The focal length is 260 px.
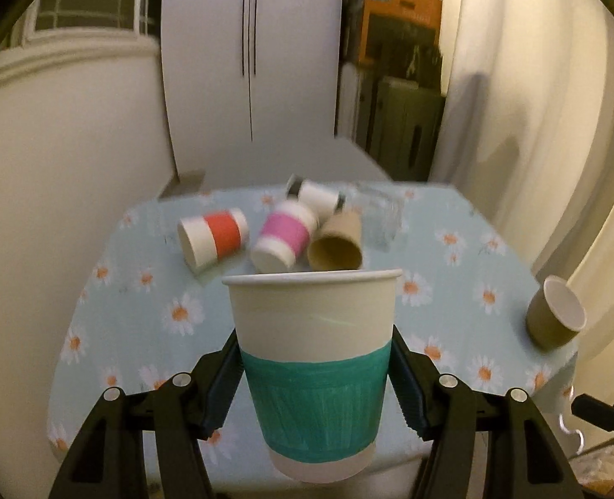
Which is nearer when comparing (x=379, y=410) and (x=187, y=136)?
(x=379, y=410)

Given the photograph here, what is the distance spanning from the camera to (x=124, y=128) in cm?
82.6

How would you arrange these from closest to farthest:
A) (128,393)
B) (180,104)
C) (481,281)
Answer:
(128,393)
(481,281)
(180,104)

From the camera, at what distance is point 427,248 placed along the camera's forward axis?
1.289ft

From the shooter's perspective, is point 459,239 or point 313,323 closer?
point 313,323

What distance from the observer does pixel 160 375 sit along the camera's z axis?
0.23 meters

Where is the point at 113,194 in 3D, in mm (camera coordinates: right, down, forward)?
(-774, -234, 800)

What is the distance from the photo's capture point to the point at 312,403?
0.240ft

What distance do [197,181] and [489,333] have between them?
1661 mm

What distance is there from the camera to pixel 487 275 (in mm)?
346

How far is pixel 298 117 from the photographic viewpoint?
138.7 centimetres

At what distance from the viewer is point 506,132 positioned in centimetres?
69.0

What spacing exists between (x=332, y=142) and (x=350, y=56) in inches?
25.75

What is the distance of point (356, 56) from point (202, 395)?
1390 millimetres

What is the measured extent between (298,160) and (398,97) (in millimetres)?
570

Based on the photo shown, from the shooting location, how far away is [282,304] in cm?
7.4

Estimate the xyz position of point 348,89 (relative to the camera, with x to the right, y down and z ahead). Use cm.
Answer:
(21.8, -89.1, 122.0)

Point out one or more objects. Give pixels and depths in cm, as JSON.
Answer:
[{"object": "teal-banded cup", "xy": [314, 362], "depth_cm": 7.3}]
